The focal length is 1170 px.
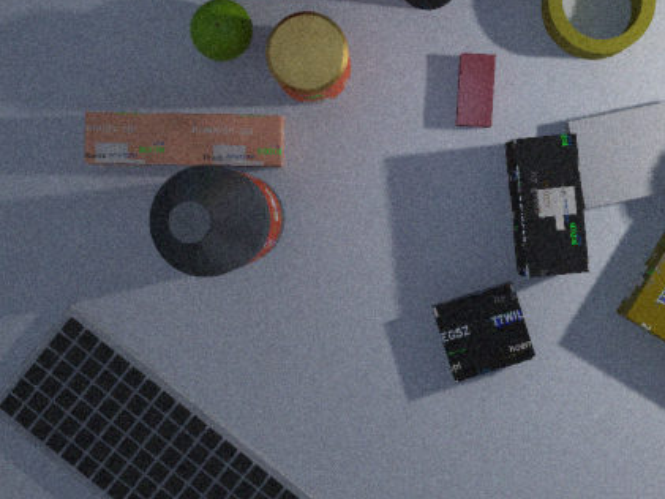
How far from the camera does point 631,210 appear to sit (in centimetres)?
114.2

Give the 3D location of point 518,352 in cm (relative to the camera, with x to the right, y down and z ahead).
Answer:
(17.9, 9.9, 112.2)

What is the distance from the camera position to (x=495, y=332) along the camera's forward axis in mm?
1122

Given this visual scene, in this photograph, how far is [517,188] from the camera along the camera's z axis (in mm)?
1077

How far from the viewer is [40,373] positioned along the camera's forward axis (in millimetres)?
1152

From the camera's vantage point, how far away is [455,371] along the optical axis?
112.4cm

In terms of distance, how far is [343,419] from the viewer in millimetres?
1159

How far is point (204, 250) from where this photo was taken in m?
0.88

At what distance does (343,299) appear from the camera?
1155mm

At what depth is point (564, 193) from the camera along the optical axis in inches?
42.17

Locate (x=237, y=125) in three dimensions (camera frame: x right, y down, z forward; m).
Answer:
(-0.089, -0.117, 1.113)
